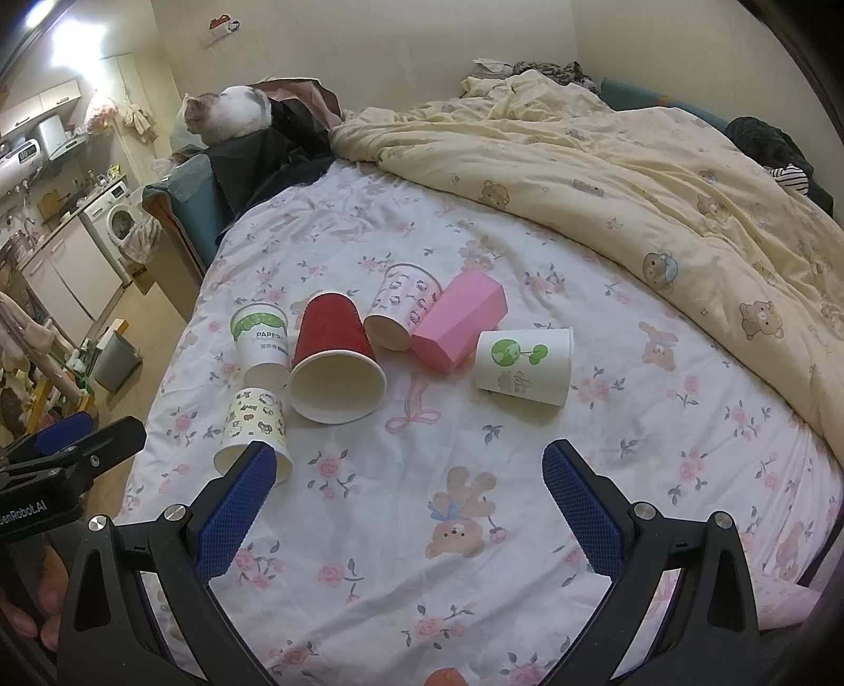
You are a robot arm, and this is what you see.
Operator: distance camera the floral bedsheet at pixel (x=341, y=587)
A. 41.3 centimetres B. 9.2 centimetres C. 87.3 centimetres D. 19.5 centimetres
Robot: D.
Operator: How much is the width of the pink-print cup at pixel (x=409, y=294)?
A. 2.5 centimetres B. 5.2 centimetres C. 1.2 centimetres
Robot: B.
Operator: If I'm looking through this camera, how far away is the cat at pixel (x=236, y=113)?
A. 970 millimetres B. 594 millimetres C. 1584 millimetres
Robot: B.
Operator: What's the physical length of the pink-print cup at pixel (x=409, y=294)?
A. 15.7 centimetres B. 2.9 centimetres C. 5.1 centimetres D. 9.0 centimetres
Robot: D.
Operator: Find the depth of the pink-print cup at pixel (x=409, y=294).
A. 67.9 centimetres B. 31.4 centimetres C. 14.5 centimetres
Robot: B.
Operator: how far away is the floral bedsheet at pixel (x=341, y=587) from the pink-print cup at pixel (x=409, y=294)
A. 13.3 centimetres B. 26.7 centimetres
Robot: B.
